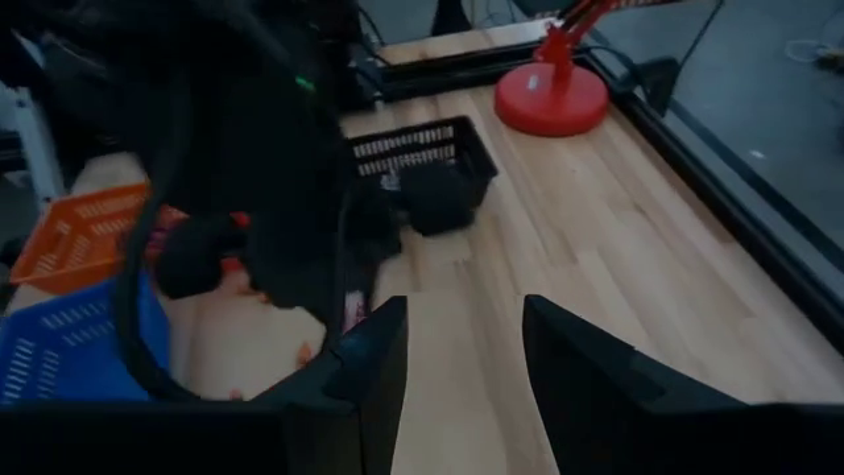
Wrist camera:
Operator: Should the end effector go left or right so it's aligned with the blue basket @ (60,356)? Answer in a sentence.
Robot: That's left.
Operator: How far the fingers are from the black basket @ (443,140)? Tell me briefly.
Robot: Something like 41.3cm.
Operator: Distance from the jaw tips to the blue basket @ (60,356) along the approach axis? Tell me briefly.
Robot: Around 21.7cm to go.
